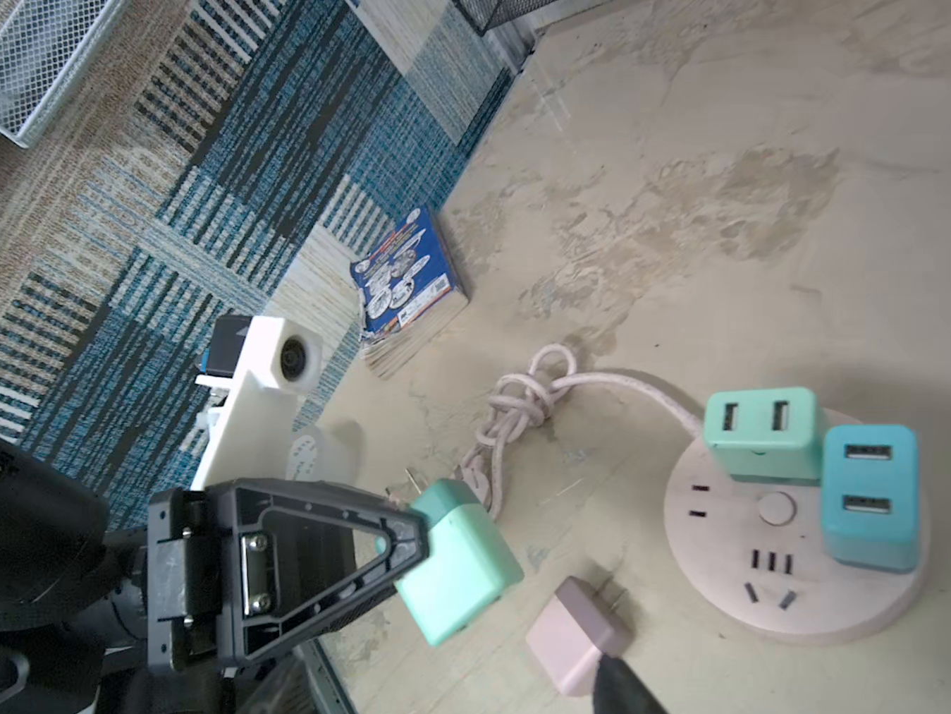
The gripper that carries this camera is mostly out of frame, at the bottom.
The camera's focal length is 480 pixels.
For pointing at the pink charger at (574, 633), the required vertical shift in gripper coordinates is down.
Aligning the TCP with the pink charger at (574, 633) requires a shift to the right.
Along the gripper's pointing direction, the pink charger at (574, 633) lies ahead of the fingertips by 0.120 m.
